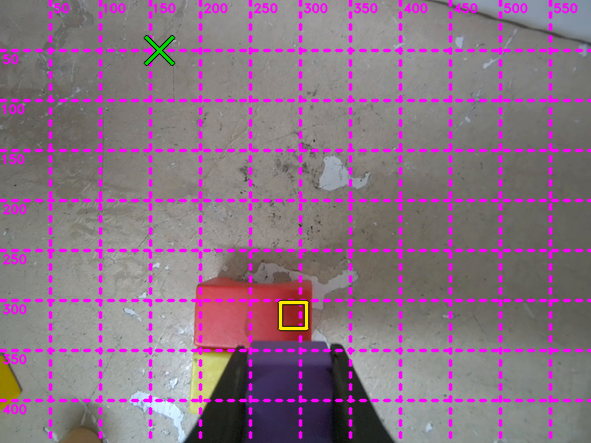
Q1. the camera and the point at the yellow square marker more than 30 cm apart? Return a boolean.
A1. false

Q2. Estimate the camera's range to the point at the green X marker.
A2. 17.0 cm

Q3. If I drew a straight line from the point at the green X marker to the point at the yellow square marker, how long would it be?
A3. 18.9 cm

